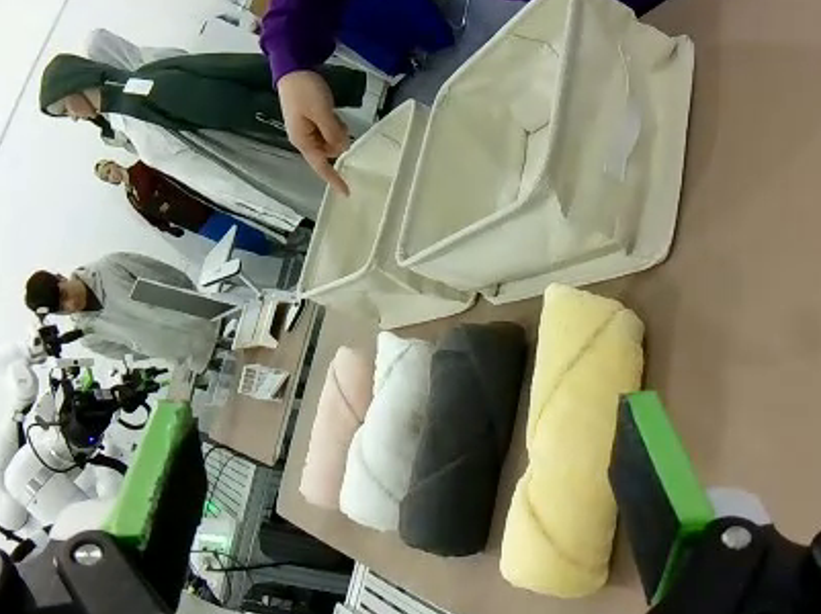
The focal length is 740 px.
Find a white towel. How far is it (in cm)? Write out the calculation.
Location: (385, 443)
Opposite edges: (365, 524), (408, 341)
Size in the image = √((408 − 365)² + (524 − 341)²) = 188 px
Real size ≈ 20.4 cm
Distance = focal length × real size / size in the image = 740 × 20.4 / 188 = 80.3 cm
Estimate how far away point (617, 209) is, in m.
0.558
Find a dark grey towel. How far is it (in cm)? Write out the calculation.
Location: (476, 375)
Opposite edges: (438, 552), (488, 324)
Size in the image = √((488 − 438)² + (552 − 324)²) = 233 px
Real size ≈ 21.2 cm
Distance = focal length × real size / size in the image = 740 × 21.2 / 233 = 67.3 cm
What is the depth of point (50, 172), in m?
5.334
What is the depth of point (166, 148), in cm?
219.1
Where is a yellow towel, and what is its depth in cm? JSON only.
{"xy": [557, 535], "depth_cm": 46.6}
